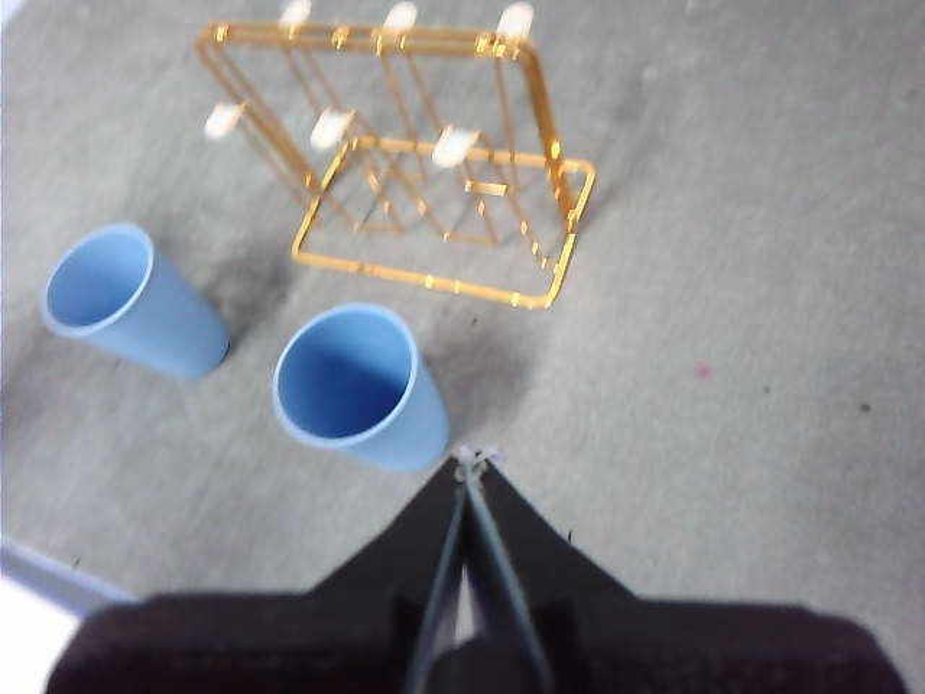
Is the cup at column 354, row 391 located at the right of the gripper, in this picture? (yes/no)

no

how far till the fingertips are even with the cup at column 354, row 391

roughly 267 millimetres

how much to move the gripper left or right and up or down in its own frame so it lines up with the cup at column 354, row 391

left 76 millimetres, down 108 millimetres

